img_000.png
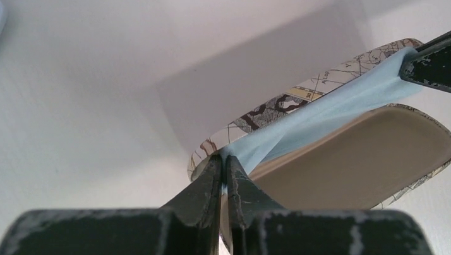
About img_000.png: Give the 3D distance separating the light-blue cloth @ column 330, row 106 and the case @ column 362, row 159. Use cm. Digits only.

5.2

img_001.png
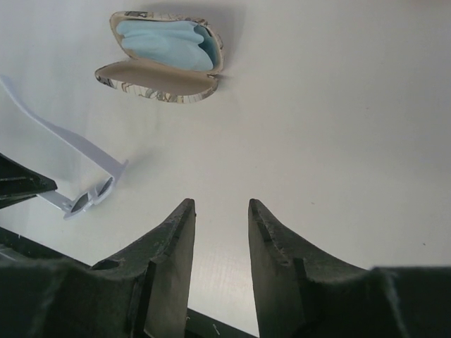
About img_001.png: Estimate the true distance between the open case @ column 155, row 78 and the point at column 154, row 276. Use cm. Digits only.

30.6

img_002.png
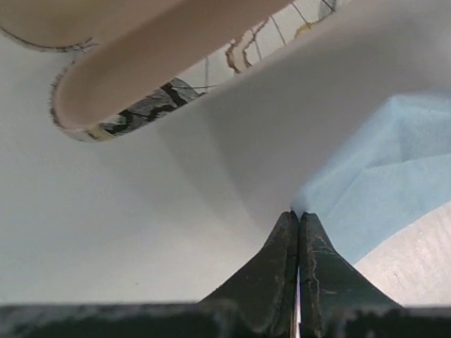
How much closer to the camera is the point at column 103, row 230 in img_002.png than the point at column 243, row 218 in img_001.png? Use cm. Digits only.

9.5

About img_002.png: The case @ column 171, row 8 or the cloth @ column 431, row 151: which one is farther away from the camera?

case

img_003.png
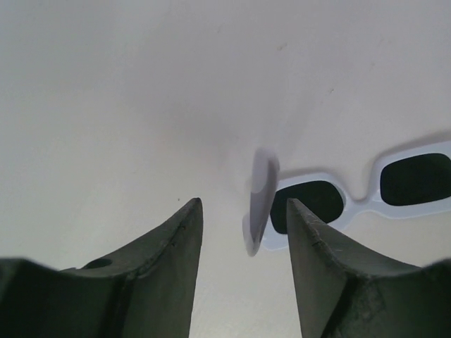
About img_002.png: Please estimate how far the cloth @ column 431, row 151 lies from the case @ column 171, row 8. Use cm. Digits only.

11.9

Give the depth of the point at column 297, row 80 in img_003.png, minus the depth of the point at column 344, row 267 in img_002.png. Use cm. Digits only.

12.2

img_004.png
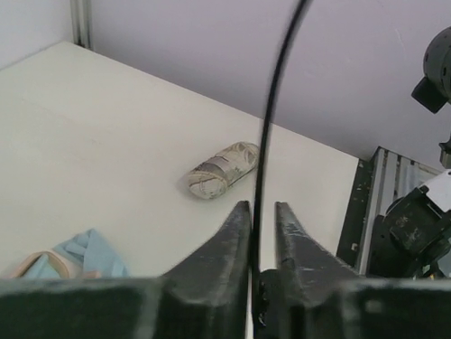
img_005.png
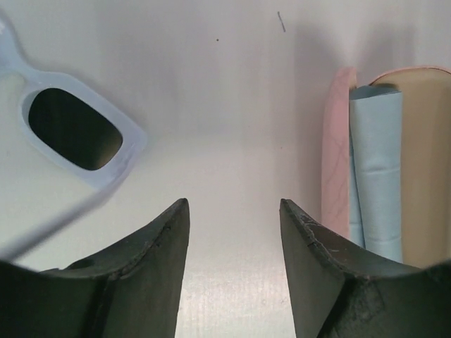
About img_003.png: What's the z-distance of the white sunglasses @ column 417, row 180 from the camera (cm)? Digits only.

19.7

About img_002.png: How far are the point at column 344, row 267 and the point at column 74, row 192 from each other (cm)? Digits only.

14.7

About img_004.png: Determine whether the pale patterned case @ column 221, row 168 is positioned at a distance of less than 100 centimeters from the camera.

Yes

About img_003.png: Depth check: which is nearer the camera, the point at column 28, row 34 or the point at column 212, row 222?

point at column 212, row 222

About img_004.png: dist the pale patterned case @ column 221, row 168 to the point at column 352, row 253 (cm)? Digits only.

24.8

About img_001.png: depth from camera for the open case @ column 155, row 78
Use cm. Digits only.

33.4

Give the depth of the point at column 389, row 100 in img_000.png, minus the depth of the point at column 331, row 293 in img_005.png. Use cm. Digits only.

9.8

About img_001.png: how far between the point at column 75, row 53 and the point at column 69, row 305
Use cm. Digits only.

51.0

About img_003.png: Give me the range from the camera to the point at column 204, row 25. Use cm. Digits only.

23.1

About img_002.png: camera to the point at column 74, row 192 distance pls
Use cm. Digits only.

21.1

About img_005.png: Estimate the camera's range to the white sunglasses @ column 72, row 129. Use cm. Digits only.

17.4

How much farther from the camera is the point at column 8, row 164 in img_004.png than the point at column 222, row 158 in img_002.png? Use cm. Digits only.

41.0

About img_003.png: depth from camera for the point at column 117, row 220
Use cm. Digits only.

23.2

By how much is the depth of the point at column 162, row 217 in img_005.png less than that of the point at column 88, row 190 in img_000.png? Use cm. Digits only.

5.6

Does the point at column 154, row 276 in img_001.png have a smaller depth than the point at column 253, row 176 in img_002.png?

Yes

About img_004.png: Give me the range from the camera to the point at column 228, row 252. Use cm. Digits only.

9.4

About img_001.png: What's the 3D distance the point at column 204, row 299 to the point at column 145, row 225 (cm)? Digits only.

11.3

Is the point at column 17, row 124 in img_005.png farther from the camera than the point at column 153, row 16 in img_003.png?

No

